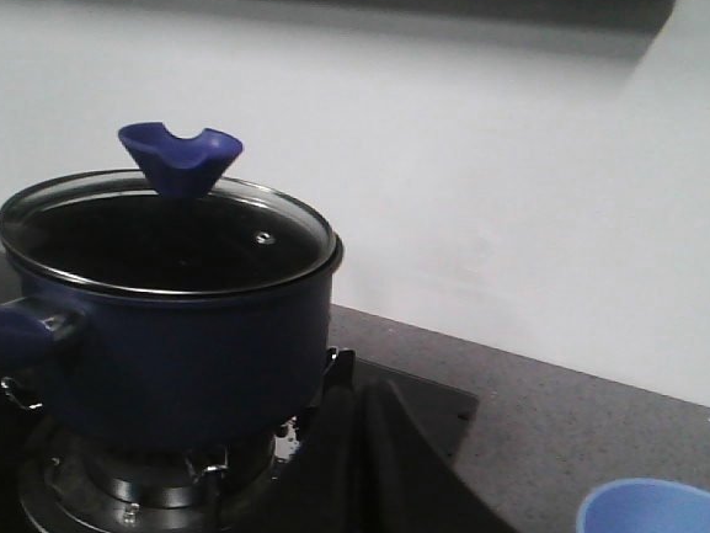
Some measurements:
[request] If I drew a straight line from the spot at pixel (223, 294) to the spot at pixel (35, 379), how long would it be?
(A) 0.11 metres
(B) 0.07 metres
(C) 0.27 metres
(D) 0.17 metres
[reply] (A) 0.11 metres
[request] Determine whether the spot at pixel (70, 361) is positioned at a distance of less than 0.1 metres from the camera.
(A) Yes
(B) No
[reply] (B) No
[request] Tell me the distance between the camera and the spot at pixel (223, 294).
(A) 0.13 metres
(B) 0.03 metres
(C) 0.07 metres
(D) 0.26 metres
[reply] (D) 0.26 metres
[request] Which of the spot at pixel (438, 403) or the spot at pixel (321, 297) is the shorter distance from the camera?
(A) the spot at pixel (438, 403)
(B) the spot at pixel (321, 297)
[reply] (B) the spot at pixel (321, 297)
[request] Find which of the spot at pixel (186, 334) and the spot at pixel (481, 108) lies farther from the camera.
(A) the spot at pixel (186, 334)
(B) the spot at pixel (481, 108)
[reply] (B) the spot at pixel (481, 108)
